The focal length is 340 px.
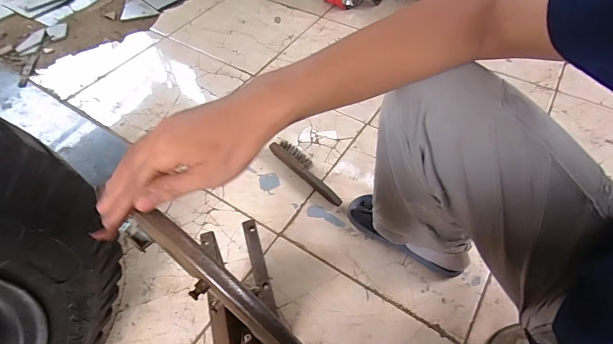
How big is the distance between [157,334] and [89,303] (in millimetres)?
195

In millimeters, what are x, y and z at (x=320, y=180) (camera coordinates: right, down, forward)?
(32, 21, 806)

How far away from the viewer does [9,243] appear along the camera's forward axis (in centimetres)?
34.1

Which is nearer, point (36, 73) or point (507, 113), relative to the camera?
point (507, 113)

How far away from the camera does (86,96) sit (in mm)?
1039

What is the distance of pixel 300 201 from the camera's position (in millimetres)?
805

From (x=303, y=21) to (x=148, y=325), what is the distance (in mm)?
1103

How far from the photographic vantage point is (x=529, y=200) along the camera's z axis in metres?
0.36

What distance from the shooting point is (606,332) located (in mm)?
267

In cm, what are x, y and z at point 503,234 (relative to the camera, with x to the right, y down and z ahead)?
(22.2, 7.0, 38.6)

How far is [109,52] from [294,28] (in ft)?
2.12

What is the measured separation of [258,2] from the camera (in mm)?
1367

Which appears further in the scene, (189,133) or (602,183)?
(602,183)

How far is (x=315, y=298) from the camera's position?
66.4 cm

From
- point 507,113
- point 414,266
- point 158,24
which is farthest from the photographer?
point 158,24

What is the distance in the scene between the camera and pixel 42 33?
1.26 m

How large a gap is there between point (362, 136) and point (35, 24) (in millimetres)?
1303

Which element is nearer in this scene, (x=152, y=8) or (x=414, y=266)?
(x=414, y=266)

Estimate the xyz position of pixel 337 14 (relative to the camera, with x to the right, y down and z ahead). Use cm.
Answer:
(11.9, -60.7, 131.6)

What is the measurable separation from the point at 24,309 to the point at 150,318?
0.901 ft

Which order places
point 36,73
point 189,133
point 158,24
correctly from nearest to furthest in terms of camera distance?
point 189,133
point 36,73
point 158,24

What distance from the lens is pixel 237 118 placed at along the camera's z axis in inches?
10.52

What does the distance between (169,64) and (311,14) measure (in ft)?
1.84
